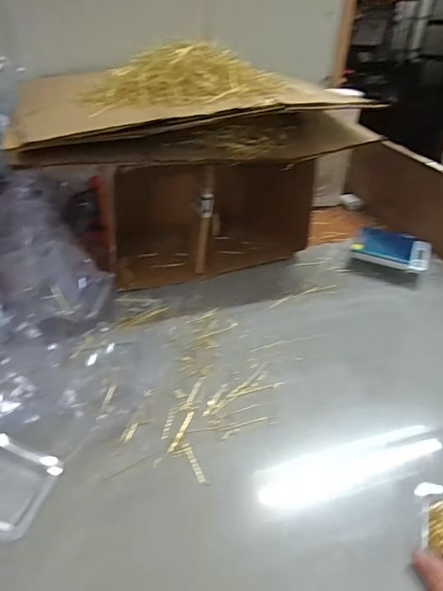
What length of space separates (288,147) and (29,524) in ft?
1.922

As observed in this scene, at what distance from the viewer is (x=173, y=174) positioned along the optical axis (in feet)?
2.554

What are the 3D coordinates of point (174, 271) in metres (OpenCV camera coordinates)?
(-0.081, -0.041, 0.715)

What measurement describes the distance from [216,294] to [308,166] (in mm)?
269

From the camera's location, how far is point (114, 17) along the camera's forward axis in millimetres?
802

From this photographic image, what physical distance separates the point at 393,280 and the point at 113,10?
73.3 centimetres

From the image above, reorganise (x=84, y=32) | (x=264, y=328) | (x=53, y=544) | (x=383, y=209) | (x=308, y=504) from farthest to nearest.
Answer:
(x=383, y=209) > (x=84, y=32) > (x=264, y=328) > (x=308, y=504) > (x=53, y=544)

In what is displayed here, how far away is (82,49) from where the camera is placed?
0.805 m

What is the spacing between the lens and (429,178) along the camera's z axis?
2.714ft

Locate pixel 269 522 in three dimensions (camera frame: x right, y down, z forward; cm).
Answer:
(4.4, 20.7, 37.8)

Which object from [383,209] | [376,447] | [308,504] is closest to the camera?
[308,504]

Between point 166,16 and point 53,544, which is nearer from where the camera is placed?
point 53,544

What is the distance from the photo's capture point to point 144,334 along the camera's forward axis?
23.03 inches

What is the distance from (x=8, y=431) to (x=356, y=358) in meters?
0.433

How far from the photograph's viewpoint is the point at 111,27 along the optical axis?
2.652ft

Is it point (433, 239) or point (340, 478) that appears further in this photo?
point (433, 239)

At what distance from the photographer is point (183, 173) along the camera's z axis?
78.3cm

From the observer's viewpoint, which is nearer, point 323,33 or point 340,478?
point 340,478

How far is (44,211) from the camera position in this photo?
783 millimetres

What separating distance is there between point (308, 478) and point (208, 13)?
89.1cm

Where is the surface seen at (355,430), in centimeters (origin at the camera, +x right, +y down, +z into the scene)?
(15.0, 15.2, 46.7)

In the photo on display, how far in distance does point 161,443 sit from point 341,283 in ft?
1.426

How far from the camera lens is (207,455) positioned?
0.433 metres
